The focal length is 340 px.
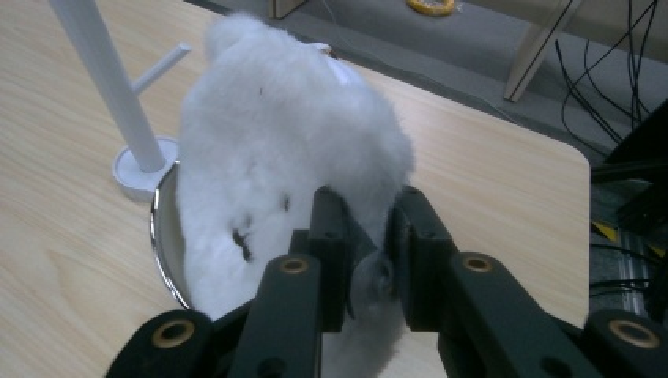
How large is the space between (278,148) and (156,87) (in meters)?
0.308

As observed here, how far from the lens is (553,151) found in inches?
14.14

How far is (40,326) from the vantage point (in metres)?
0.209

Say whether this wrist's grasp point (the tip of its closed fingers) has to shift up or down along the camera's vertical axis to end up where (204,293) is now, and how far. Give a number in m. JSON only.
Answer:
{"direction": "down", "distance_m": 0.032}

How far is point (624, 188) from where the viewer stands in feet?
4.304

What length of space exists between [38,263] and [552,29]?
1.618 m

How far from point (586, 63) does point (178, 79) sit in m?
2.081

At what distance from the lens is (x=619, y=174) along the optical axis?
1.066m

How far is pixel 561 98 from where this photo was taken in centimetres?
158.1

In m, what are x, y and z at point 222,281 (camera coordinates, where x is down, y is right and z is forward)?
(0.034, -0.040, 0.124)

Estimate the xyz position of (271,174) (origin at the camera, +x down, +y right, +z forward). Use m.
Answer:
(-0.005, -0.021, 0.119)

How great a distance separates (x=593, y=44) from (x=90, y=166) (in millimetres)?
2390

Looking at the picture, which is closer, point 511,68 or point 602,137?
point 602,137

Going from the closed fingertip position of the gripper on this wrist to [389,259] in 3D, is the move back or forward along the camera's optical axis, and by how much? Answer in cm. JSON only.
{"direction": "back", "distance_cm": 2.2}

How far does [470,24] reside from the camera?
1979 millimetres

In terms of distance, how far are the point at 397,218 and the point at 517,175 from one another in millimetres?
295

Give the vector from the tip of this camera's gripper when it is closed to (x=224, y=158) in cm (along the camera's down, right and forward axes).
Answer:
(-1.9, -5.5, 3.2)

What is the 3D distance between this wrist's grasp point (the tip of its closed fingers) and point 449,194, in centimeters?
21.9

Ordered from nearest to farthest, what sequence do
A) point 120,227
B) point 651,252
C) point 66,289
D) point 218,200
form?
1. point 218,200
2. point 66,289
3. point 120,227
4. point 651,252

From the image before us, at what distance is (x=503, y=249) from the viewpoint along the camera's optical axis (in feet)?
0.914

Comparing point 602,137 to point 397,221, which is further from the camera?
point 602,137

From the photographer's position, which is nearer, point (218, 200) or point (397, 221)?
point (397, 221)

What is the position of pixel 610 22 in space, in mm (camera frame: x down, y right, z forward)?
(-581, 970, 1191)

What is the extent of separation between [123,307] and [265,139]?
178 millimetres

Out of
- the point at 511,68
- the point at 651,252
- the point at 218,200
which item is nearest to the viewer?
the point at 218,200

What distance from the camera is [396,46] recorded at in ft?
5.733

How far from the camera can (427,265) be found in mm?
75
